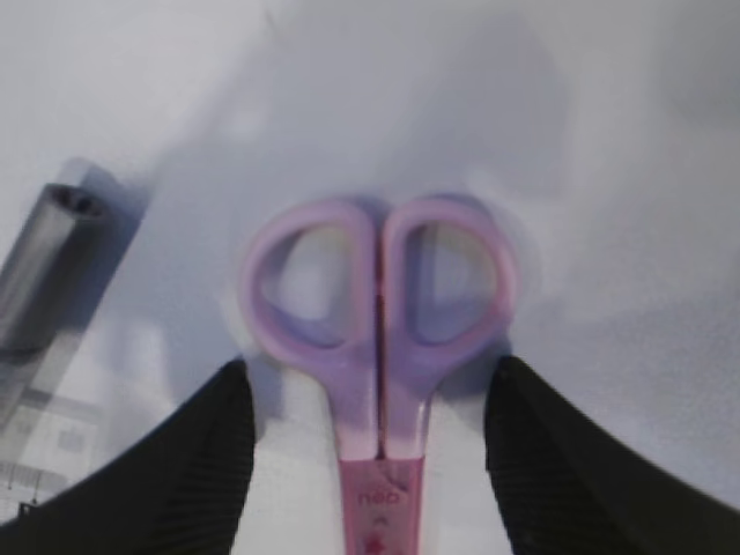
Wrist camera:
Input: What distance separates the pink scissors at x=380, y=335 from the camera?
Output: 114 millimetres
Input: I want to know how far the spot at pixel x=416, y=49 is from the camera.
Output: 100 millimetres
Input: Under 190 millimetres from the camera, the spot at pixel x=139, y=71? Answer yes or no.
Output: yes
